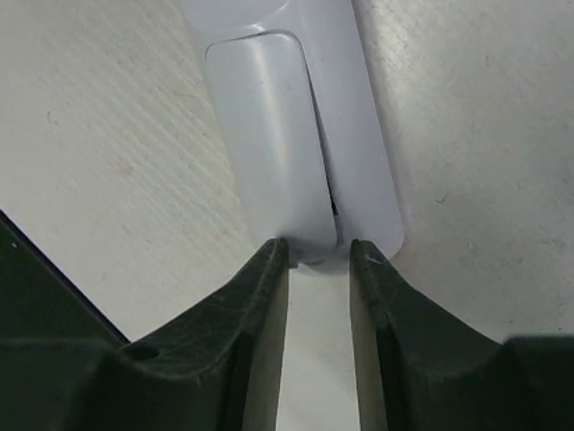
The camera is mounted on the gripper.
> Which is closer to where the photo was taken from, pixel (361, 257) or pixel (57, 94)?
pixel (361, 257)
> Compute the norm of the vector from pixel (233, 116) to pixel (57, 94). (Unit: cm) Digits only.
8.7
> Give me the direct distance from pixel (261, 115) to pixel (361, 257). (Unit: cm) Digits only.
4.3
